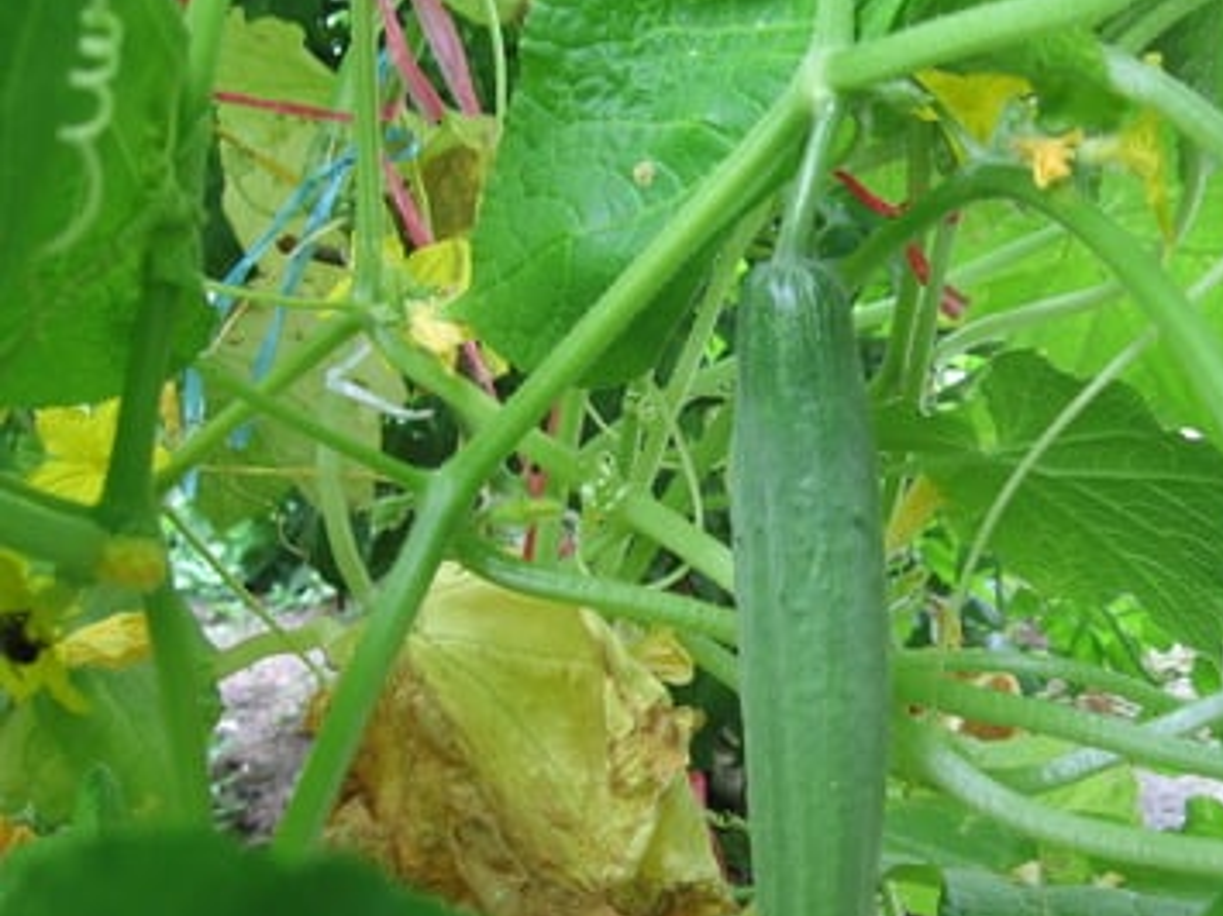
**Question:** Which is closest to the camera between the cucumber seen at (807, 642) and the green leaf seen at (628, 125)?
**Answer:** The cucumber.

**Question:** The yellow flower seen at (77, 452) — depth?
**Answer:** Around 93.4 centimetres.

**Question:** Please determine whether pixel (666, 74) is closer to the camera than the tendril.
**Answer:** No.

**Question:** Judge whether the plant stem seen at (504, 439) lies more than 99 centimetres away from the camera.
**Answer:** No.

**Question:** Depth to pixel (814, 804), please.
**Answer:** Around 70.6 centimetres.

**Question:** What's the depth of pixel (862, 580) in this frame?
**Answer:** Around 72.1 centimetres.

**Question:** I need the actual distance from the tendril seen at (94, 80) to the plant stem seen at (504, 439), not the on-screen one.
**Answer:** Around 14.8 centimetres.

**Question:** What's the distance from my viewpoint to pixel (680, 84)?
**Answer:** Around 82.5 centimetres.

